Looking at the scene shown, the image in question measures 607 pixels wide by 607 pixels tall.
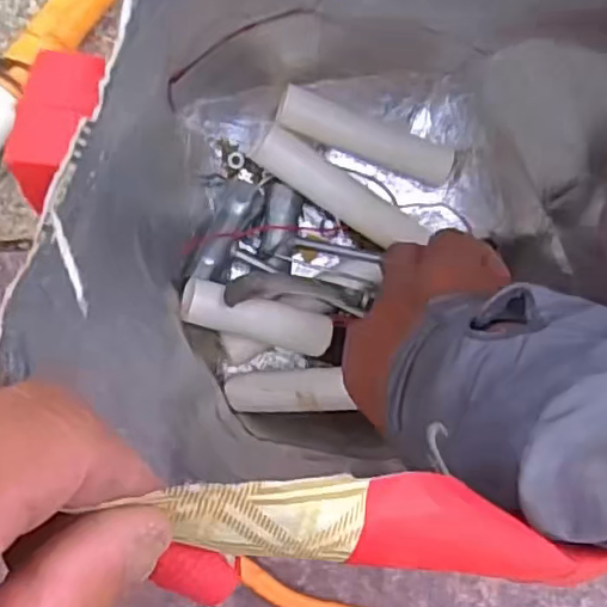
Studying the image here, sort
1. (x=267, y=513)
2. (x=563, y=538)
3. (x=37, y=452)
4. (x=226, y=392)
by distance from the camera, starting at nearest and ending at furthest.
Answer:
(x=37, y=452), (x=267, y=513), (x=563, y=538), (x=226, y=392)

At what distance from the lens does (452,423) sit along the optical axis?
0.817 ft

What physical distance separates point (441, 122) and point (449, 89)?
0.020 metres

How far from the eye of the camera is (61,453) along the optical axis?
122mm

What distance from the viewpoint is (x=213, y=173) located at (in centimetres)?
44.6

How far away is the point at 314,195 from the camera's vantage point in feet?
1.453

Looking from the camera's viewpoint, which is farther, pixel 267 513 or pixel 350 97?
pixel 350 97

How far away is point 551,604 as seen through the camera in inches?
18.55

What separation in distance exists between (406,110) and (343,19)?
0.106 meters

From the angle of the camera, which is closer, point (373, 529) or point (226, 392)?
point (373, 529)

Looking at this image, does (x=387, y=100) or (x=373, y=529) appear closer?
(x=373, y=529)

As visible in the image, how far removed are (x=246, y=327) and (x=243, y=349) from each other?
0.125 ft

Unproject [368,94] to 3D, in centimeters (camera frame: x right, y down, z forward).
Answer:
(4.0, -12.7, 44.8)

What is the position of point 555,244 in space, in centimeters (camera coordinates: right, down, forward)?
(13.6, -3.2, 39.1)

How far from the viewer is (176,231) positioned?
409mm

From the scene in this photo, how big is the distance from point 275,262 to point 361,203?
65mm

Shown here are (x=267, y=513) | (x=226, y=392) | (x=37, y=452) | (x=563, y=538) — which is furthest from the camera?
(x=226, y=392)

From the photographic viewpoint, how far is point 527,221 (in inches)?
16.35

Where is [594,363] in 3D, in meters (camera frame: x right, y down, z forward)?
(0.084, 0.017, 0.207)

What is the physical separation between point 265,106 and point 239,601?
0.306 metres

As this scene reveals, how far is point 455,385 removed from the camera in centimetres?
25.0

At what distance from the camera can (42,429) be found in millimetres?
121
